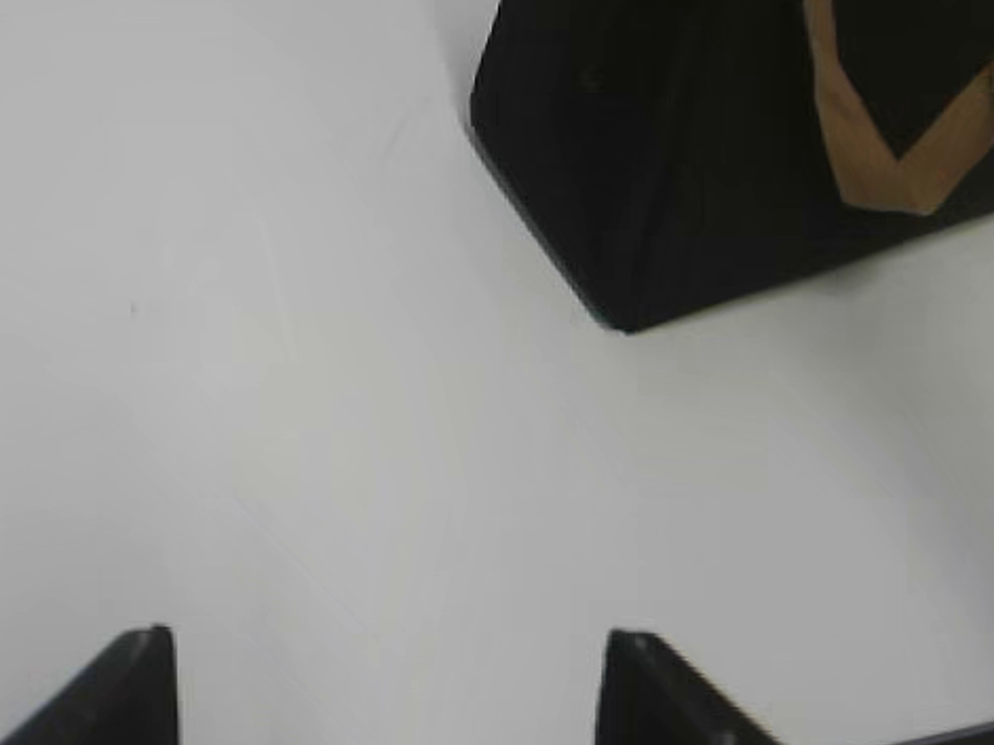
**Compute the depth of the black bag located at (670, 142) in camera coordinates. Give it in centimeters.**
approx. 38.4cm

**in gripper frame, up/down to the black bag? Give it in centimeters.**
up: 3.4cm

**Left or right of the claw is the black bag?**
right

